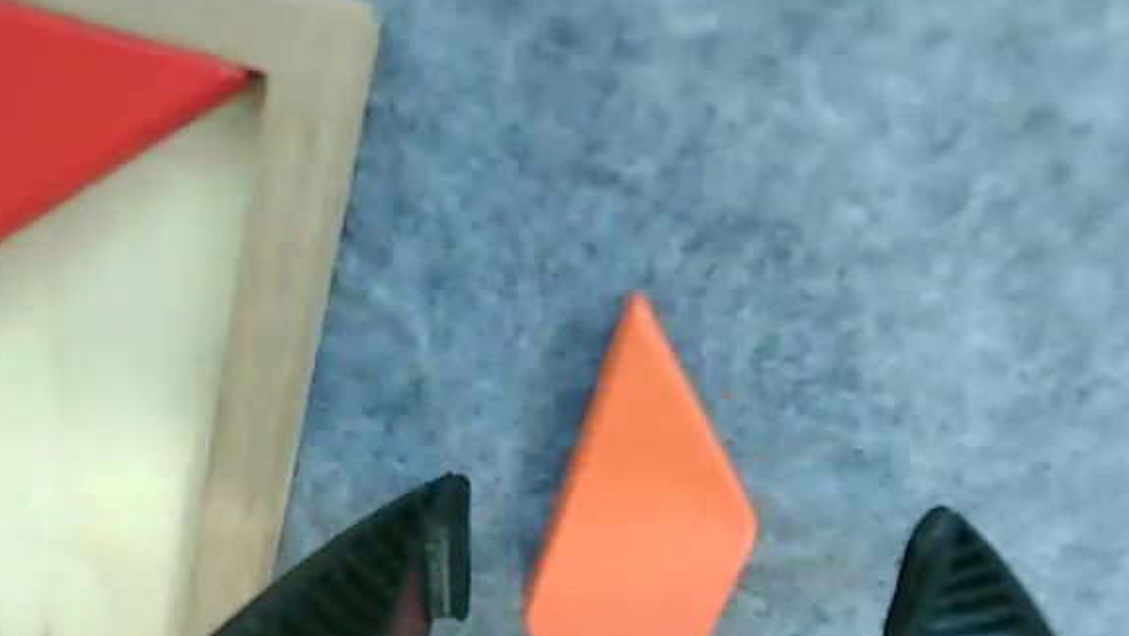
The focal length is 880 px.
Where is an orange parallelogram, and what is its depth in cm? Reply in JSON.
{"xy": [642, 541], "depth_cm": 11.7}
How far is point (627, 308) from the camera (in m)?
0.115
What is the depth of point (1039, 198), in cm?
11.0
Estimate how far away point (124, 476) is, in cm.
12.4
